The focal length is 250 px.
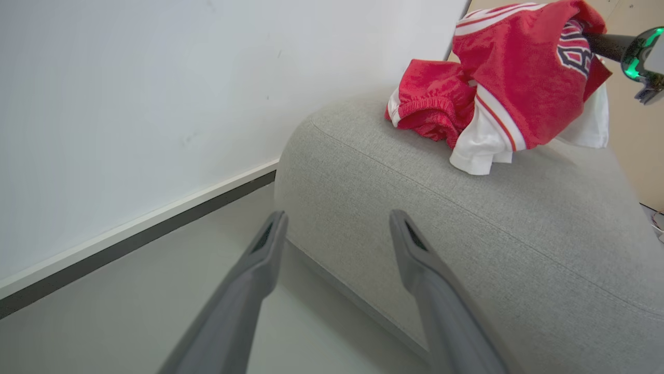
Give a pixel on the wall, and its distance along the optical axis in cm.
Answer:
[155, 77], 38.7 cm

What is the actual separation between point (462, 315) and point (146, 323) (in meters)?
0.517

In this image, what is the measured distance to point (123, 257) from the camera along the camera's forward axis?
0.483 m

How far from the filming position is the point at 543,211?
0.281 meters

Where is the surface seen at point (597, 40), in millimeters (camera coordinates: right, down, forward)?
(265, -157, 234)

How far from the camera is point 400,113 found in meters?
0.337

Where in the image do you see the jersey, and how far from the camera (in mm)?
[518,77], 255 mm

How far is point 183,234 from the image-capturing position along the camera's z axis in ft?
1.824

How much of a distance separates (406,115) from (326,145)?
116 mm

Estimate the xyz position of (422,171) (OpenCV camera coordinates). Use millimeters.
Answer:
(113, -34, 318)

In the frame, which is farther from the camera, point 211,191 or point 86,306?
point 211,191

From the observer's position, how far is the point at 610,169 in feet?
1.197

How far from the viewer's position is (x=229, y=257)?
538mm

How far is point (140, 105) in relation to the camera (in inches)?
15.38

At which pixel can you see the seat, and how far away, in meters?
(466, 217), 0.288 meters

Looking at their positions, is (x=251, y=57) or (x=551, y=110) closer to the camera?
(x=551, y=110)

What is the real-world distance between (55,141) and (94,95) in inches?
3.20

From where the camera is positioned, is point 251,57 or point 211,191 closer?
point 251,57

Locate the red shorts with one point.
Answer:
[430, 103]

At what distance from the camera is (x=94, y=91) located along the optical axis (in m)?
0.334

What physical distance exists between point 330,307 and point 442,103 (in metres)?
0.410
